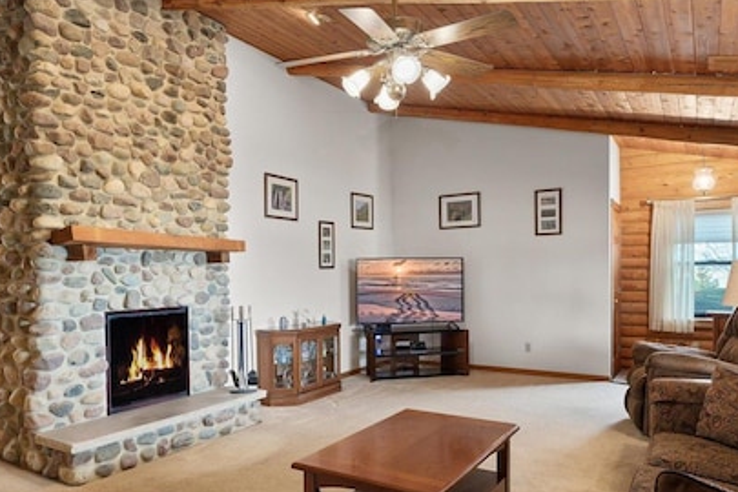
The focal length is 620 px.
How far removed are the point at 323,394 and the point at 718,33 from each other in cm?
430

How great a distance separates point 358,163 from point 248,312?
280 cm

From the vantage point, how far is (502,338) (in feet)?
25.5

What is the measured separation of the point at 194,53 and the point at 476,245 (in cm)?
433

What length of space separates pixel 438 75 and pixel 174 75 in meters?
2.29

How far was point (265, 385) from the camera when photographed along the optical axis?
226 inches

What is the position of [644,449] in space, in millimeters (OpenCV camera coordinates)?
(1890, 1421, 4479)

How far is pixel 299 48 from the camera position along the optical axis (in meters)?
6.07

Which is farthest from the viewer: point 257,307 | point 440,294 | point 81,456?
point 440,294

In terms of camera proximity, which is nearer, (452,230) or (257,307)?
(257,307)

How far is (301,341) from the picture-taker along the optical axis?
19.8ft

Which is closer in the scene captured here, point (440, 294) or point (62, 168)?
point (62, 168)

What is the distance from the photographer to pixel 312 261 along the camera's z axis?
6.85m

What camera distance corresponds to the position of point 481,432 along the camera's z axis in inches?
125

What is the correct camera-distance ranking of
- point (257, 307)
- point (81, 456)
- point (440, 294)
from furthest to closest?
point (440, 294)
point (257, 307)
point (81, 456)

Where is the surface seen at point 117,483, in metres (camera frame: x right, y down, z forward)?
(-1.52, 1.44, 3.53)

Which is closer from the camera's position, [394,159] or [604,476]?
[604,476]

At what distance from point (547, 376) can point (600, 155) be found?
2.56 metres

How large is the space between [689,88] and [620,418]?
2656 millimetres

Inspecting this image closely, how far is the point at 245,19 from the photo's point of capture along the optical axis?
5.34m

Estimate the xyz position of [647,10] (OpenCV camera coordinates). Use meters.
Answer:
(1.62, -1.38, 3.98)

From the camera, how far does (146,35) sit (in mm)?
4554

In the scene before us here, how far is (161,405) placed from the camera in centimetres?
440
